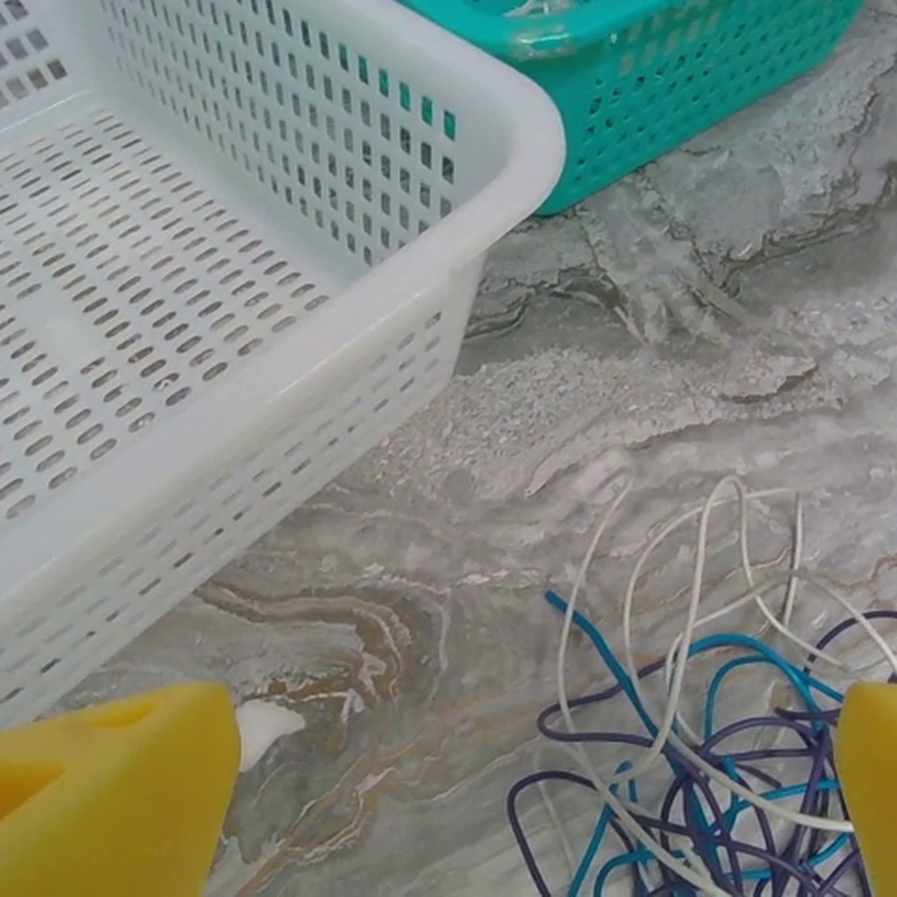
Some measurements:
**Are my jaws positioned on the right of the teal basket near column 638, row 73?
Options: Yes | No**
No

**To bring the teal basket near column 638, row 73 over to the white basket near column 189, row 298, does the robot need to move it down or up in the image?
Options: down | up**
down

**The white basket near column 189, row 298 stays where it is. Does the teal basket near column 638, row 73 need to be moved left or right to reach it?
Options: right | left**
left

